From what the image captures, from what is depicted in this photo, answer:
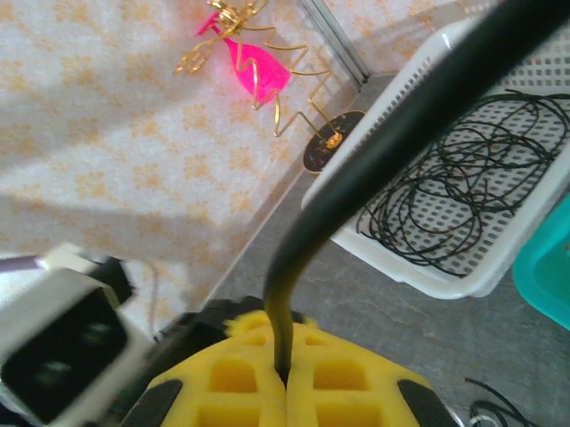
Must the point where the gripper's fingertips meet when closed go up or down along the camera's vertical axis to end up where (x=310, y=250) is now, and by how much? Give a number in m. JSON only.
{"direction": "up", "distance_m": 0.030}

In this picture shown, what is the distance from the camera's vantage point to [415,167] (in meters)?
0.500

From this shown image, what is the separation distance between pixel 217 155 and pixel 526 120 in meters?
0.518

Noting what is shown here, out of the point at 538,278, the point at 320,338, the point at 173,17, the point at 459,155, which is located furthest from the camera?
the point at 173,17

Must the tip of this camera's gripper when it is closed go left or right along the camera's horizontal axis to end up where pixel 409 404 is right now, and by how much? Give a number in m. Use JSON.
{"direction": "right", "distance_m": 0.019}

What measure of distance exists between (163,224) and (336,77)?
19.62 inches

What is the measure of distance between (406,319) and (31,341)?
37.2cm

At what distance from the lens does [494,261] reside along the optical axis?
27.0 cm

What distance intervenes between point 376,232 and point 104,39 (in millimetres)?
523

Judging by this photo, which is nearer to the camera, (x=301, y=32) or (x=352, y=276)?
(x=352, y=276)

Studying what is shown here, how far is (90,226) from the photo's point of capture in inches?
24.31

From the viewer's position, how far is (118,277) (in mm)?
142

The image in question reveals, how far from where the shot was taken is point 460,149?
47.1 cm

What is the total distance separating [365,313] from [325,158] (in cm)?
31.6

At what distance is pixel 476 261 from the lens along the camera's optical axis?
1.236ft

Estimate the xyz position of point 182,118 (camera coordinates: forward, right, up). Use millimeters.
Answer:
(649, -199, 172)

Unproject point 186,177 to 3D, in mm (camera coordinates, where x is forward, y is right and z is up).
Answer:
(683, -200, 65)

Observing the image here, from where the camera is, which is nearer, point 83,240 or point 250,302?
point 250,302

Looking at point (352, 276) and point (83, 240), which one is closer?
point (352, 276)

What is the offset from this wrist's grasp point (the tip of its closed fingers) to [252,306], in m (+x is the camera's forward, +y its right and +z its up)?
(0.090, -0.019, -0.015)

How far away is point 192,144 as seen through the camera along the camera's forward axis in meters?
0.672

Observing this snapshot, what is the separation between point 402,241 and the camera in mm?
452

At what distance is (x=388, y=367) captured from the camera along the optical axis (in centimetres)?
6.8

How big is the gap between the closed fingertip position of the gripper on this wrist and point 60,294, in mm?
90

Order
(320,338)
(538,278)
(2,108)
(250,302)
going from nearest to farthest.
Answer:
(320,338) < (250,302) < (538,278) < (2,108)

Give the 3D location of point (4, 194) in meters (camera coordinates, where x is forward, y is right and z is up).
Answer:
(0.542, -0.447, 0.026)

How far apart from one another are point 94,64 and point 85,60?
0.047 feet
